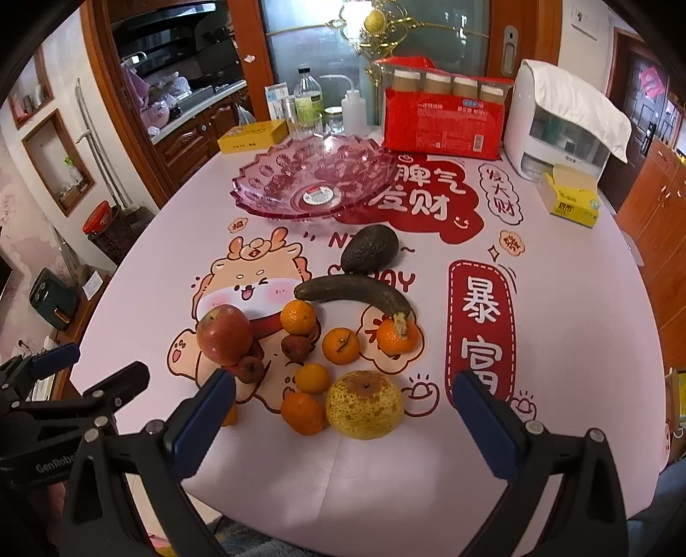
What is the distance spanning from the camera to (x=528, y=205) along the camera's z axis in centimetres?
41.2

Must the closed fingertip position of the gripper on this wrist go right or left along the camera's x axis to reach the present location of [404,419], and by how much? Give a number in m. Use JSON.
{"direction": "right", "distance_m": 0.061}

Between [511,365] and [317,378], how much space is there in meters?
0.228

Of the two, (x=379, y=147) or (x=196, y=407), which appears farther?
(x=379, y=147)

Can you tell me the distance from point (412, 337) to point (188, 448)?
22.9 centimetres

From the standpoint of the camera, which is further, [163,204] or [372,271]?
[163,204]

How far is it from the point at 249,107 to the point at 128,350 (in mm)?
2056

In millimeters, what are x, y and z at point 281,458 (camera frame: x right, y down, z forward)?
(-65, 170, 230)

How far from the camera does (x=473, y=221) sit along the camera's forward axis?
0.392 metres

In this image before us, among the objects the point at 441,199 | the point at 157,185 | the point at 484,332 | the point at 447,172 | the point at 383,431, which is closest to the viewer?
the point at 383,431

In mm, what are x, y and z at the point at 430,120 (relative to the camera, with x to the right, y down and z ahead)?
(182, -368, 442)

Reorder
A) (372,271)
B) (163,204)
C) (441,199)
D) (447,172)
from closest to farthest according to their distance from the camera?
(372,271)
(441,199)
(447,172)
(163,204)

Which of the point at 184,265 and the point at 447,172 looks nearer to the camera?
the point at 184,265

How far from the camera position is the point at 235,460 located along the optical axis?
0.228 metres

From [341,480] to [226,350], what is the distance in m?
0.182

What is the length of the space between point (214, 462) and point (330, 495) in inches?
5.32

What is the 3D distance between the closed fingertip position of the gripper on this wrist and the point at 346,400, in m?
0.096

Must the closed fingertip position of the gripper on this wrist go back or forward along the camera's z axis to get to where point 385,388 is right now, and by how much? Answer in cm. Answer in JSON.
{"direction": "forward", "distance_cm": 8.5}

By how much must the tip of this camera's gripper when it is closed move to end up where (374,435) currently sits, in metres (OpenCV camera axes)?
(0.025, 0.086, 0.074)

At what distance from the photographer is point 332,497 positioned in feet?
0.674

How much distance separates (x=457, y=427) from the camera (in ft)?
0.764

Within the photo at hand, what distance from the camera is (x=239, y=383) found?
27.8 cm

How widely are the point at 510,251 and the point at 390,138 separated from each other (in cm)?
35.5

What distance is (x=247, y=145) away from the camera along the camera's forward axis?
58.9 cm

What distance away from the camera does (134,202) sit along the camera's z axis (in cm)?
111.4

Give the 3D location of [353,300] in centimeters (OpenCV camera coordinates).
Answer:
(1.1, 0.7, 32.6)

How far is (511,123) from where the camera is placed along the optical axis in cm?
42.4
